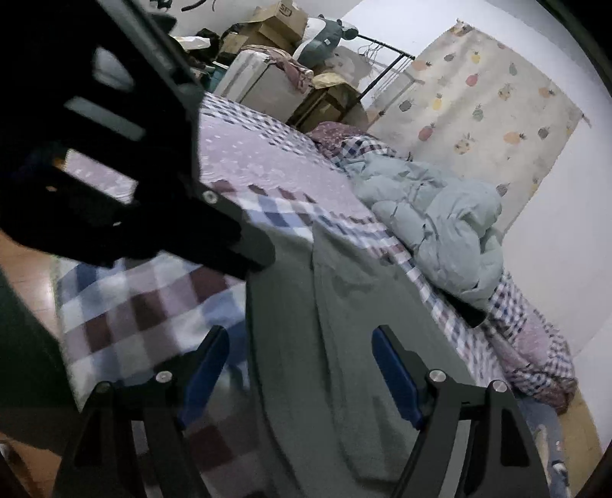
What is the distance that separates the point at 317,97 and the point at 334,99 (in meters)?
0.11

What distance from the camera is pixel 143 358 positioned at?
0.12 meters

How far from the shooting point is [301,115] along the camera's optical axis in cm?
124.6

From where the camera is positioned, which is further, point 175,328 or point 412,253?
point 412,253

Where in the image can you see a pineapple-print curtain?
(493,110)

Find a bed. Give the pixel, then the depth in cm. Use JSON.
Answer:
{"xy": [282, 169], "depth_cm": 33.3}

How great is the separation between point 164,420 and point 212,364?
0.122 ft

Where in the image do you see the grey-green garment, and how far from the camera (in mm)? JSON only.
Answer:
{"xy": [345, 344], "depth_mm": 164}

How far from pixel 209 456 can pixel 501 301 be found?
38.10 inches

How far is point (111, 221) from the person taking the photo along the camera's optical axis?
73mm

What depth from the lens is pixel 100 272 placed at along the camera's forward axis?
0.13 metres

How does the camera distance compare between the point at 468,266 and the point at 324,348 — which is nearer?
the point at 324,348

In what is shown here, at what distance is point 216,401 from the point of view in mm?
113

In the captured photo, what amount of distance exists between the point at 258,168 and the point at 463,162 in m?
1.35

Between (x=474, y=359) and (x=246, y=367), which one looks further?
(x=474, y=359)

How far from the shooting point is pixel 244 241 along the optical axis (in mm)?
93

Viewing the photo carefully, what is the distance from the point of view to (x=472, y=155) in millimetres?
1000

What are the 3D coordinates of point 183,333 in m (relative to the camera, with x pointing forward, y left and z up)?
(0.130, 0.074, -0.042)

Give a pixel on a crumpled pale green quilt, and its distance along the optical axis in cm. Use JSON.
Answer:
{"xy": [440, 226], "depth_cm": 52.9}

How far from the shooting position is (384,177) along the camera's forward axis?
685 mm

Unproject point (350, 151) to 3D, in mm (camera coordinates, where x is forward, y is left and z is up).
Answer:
(870, -199, 470)
